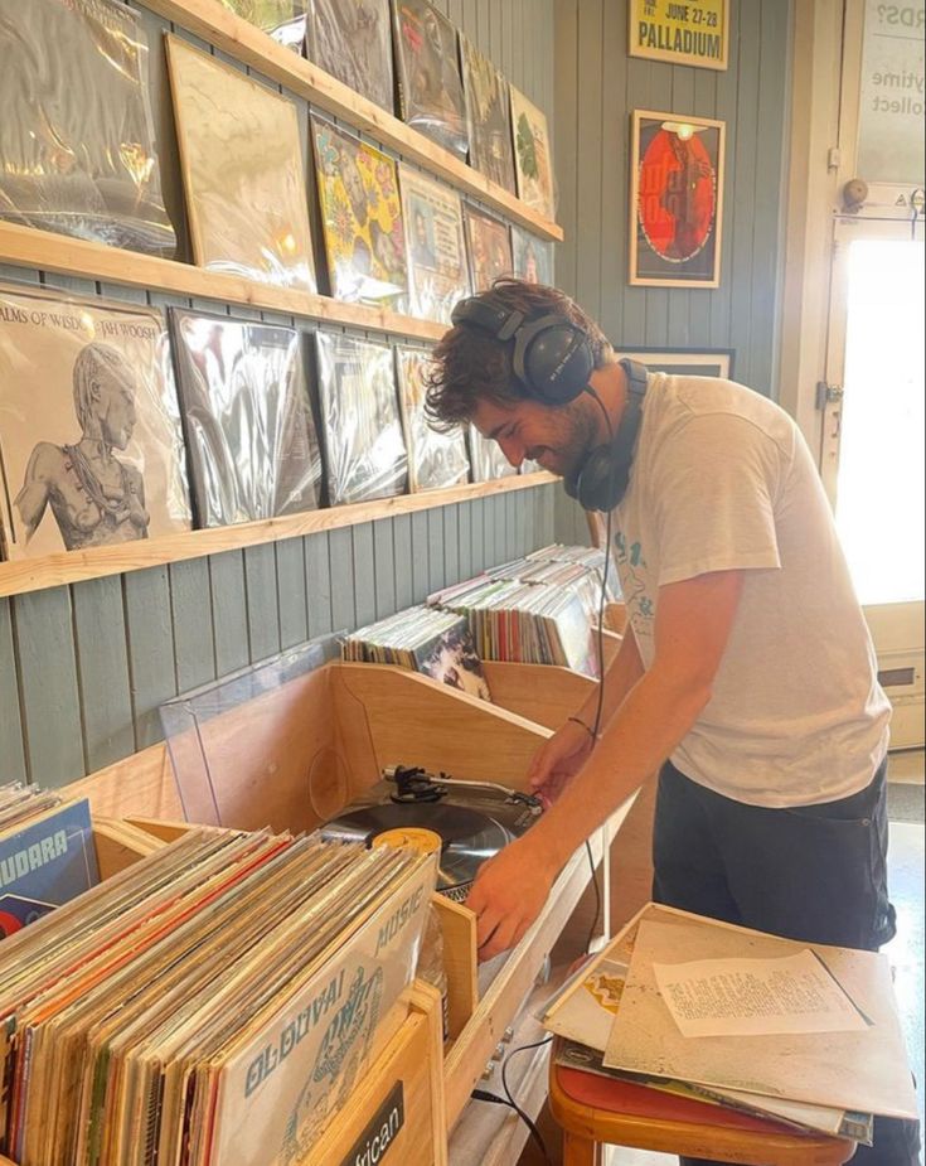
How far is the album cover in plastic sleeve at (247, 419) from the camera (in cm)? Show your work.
Edges: (230, 318), (258, 521)
Actual size ~ 33.3 cm
Size in the image = sqrt((258 - 230)**2 + (521 - 318)**2) = 205 px
Focal length ~ 860 px
Distance from the camera = focal length * actual size / size in the image = 860 * 33.3 / 205 = 139.7 cm
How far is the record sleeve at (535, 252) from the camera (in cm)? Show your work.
Edges: (528, 231), (528, 282)
Actual size ~ 15.8 cm
Size in the image = 282 - 231 = 51 px
Distance from the camera = focal length * actual size / size in the image = 860 * 15.8 / 51 = 266.4 cm
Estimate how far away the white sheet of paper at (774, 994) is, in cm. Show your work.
Edges: (663, 1002), (843, 990)
Actual size ~ 20.7 cm
Size in the image = sqrt((843 - 663)**2 + (1002 - 990)**2) = 180 px
Distance from the camera = focal length * actual size / size in the image = 860 * 20.7 / 180 = 98.9 cm
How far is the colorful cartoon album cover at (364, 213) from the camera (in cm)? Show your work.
Edges: (312, 116), (401, 311)
Actual size ~ 42.3 cm
Size in the image = sqrt((401 - 312)**2 + (311 - 116)**2) = 214 px
Distance from the camera = focal length * actual size / size in the image = 860 * 42.3 / 214 = 170.0 cm
